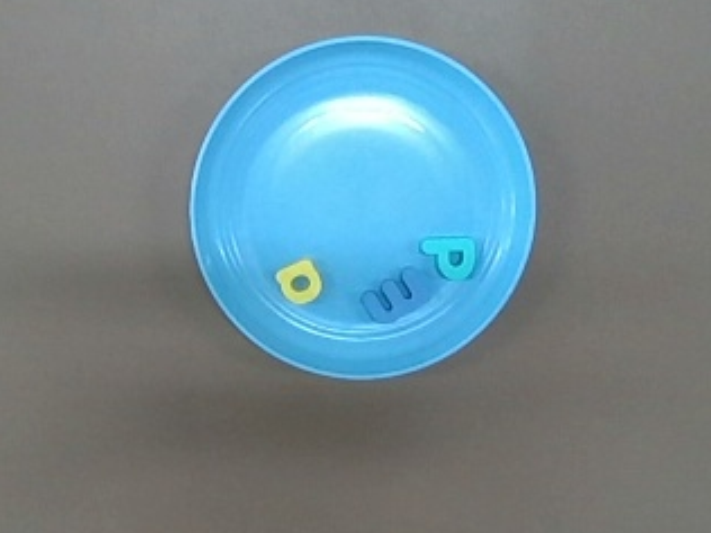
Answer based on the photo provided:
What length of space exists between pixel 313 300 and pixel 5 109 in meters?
0.215

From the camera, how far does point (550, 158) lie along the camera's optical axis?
525 mm

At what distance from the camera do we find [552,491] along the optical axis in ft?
1.851

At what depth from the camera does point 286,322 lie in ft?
1.710

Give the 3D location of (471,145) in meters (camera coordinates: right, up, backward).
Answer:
(0.066, 0.070, -0.513)

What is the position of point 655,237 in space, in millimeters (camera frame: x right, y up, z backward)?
(179, 18, -537)

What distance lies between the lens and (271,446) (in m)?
0.549

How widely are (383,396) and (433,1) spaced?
238mm

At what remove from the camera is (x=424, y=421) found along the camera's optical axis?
0.551 meters

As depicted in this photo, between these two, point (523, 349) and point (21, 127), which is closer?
point (21, 127)

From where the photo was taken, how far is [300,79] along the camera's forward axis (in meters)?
0.500

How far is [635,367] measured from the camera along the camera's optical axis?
55.2 cm

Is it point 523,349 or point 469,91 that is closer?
point 469,91

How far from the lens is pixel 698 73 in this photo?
1.708ft

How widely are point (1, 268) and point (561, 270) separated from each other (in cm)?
34.1

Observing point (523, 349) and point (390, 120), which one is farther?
point (523, 349)

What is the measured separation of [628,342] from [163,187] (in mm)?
299

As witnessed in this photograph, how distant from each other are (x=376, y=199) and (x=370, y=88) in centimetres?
6.4

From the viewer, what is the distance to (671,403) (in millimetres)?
558

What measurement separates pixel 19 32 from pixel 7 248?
12.8 cm

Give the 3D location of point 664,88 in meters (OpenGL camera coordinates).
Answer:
(0.179, 0.103, -0.521)
